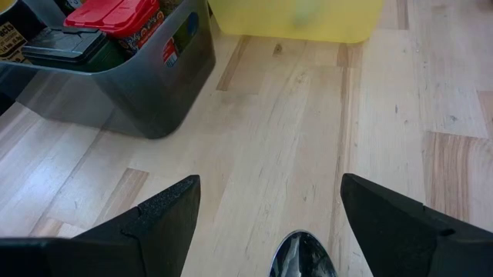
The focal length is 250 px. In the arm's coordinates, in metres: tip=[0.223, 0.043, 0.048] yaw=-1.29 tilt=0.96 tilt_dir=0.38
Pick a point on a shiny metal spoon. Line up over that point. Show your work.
Shiny metal spoon: at (302, 260)
Going straight down, the gripper lands at: (279, 226)
Gap right in the picture ~ 0.012 m
Gap up in the picture ~ -0.024 m
Picture right, in the arm's axes = (cos(yaw), sin(yaw)) = (cos(-1.29), sin(-1.29)) = (0.277, -0.961)
Picture up, in the arm's axes = (-sin(yaw), cos(yaw)) = (0.961, 0.277)
Move = gap right * picture right + gap up * picture up = 0.012 * (0.277, -0.961) + (-0.024) * (0.961, 0.277) = (-0.020, -0.018) m
Goal = tip + move = (0.223, 0.043) + (-0.020, -0.018) = (0.203, 0.025) m
Distance to move = sqrt((-0.020)**2 + (-0.018)**2) = 0.027 m
Lined up to begin with (within 0.02 m)? 0.027 >= 0.02, so no
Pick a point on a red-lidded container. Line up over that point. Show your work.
Red-lidded container: at (129, 19)
Going straight down, the gripper lands at: (279, 226)
Gap right in the picture ~ -0.090 m
Gap up in the picture ~ 0.120 m
Picture right, in the arm's axes = (cos(yaw), sin(yaw)) = (cos(-1.29), sin(-1.29)) = (0.277, -0.961)
Picture up, in the arm's axes = (-sin(yaw), cos(yaw)) = (0.961, 0.277)
Move = gap right * picture right + gap up * picture up = -0.090 * (0.277, -0.961) + 0.120 * (0.961, 0.277) = (0.090, 0.120) m
Goal = tip + move = (0.223, 0.043) + (0.090, 0.120) = (0.313, 0.163) m
Distance to move = sqrt(0.090**2 + 0.120**2) = 0.150 m
Lined up to begin with (within 0.02 m)? 0.150 >= 0.02, so no
